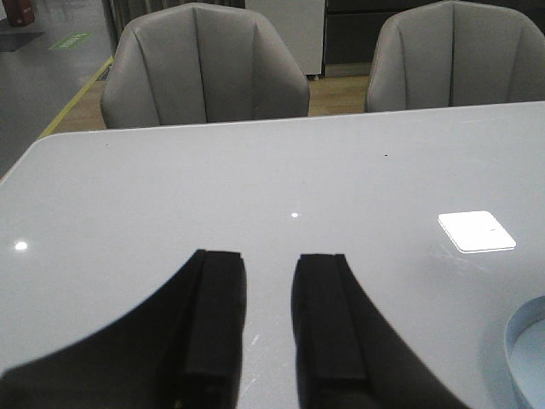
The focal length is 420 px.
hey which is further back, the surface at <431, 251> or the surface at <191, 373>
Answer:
I think the surface at <431, 251>.
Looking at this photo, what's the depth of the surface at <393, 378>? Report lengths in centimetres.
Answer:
About 7.0 centimeters from the camera.
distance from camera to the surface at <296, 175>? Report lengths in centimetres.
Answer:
Roughly 65.4 centimeters.
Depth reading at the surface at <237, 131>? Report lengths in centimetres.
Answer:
Roughly 79.5 centimeters from the viewpoint.
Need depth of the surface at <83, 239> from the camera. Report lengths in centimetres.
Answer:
53.7 centimeters.
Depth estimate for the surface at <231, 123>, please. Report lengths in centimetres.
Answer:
I'd estimate 82.7 centimeters.
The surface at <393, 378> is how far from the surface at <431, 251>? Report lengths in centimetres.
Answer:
Just about 45.9 centimeters.
